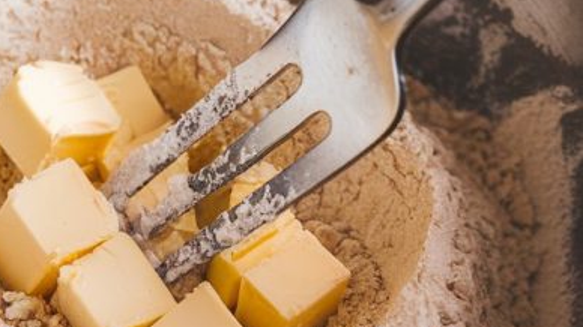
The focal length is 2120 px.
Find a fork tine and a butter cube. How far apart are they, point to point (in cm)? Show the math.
Fork tine: pixel (199, 120), depth ≈ 38.5 cm
Butter cube: pixel (47, 227), depth ≈ 37.7 cm
Offset across the image ≈ 3.3 cm
Depth offset = 38.5 - 37.7 = 0.8 cm
Total distance = √(offset across the image² + depth offset²) = √(3.3² + 0.8²) = 3.4 cm
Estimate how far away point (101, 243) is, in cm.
38.2
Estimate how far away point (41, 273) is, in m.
0.377
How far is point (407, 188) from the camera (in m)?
0.391
